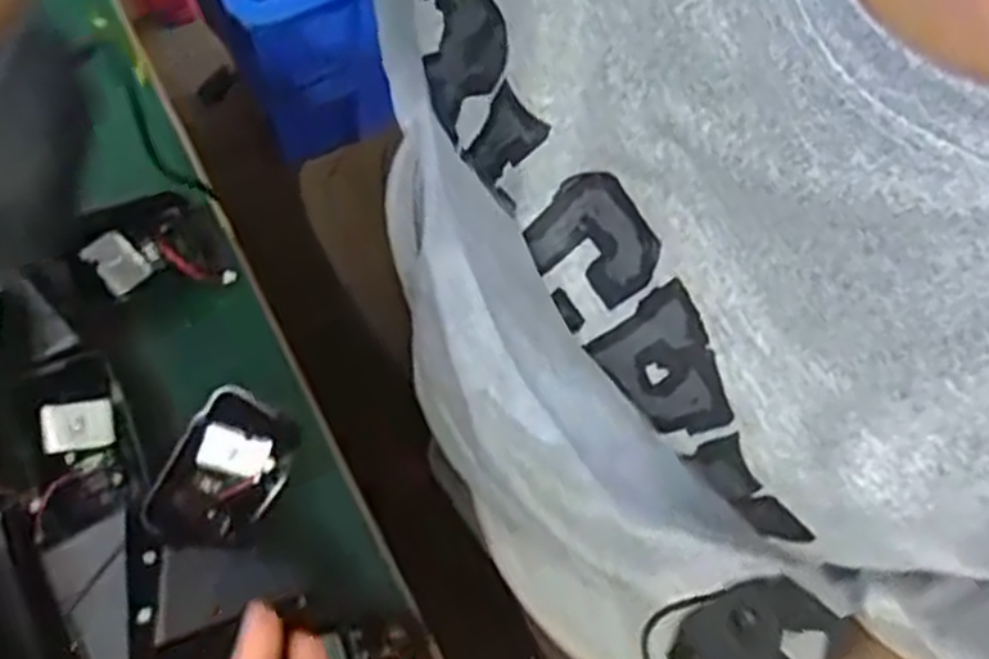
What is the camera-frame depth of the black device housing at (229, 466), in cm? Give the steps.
Opposite edges: (266, 403), (176, 547)
Real size across the line of sight ≈ 7.1 cm
Size in pixels = √((266 − 176)² + (547 − 403)²) = 170 px
Focal length ≈ 970 px
Depth = focal length × real size ÷ size in pixels = 970 × 7.1 ÷ 170 = 40.5 cm
